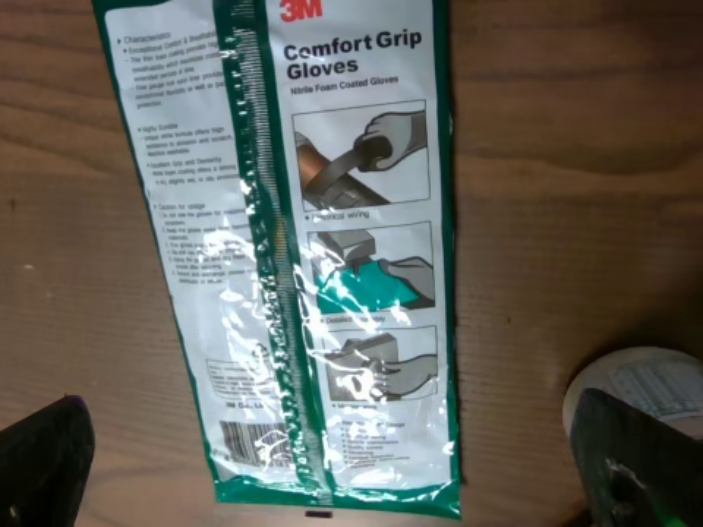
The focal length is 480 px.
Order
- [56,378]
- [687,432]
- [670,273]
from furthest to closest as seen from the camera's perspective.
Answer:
1. [56,378]
2. [670,273]
3. [687,432]

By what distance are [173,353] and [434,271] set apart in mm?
148

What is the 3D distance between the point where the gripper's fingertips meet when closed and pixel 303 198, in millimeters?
118

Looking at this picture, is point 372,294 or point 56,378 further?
point 56,378

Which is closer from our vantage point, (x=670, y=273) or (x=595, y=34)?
(x=595, y=34)

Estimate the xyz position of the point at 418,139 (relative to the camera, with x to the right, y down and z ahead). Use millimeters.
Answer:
(25, -48, 185)

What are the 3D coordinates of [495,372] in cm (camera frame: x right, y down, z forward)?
(6.9, 5.2, 23.3)

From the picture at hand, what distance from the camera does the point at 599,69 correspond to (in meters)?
0.181

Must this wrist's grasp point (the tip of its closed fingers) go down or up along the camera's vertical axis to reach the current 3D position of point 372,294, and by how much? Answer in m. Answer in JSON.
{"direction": "up", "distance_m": 0.021}

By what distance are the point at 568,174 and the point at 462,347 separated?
0.090 metres

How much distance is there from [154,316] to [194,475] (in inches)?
4.32

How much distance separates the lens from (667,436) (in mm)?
78

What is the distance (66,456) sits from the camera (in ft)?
0.272

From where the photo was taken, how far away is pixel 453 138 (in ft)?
0.641

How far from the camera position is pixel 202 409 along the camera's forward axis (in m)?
0.246

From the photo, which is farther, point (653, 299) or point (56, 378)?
point (56, 378)

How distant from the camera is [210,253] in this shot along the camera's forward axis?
8.24 inches

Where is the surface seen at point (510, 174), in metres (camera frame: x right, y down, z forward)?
(0.065, -0.036, 0.198)

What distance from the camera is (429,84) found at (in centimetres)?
17.9

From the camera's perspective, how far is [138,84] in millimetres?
191

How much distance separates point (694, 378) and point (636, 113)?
4.14 inches

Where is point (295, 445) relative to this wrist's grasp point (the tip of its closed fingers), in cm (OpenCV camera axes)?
(-2.4, 6.0, 15.0)

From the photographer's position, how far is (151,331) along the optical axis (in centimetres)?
25.0

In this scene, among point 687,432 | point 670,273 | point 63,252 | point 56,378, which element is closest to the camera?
point 687,432

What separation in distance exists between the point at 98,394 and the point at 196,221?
0.143 meters

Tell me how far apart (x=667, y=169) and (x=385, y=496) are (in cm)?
20.3

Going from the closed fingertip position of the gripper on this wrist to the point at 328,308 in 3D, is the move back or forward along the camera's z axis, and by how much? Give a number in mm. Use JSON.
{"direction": "forward", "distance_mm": 117}
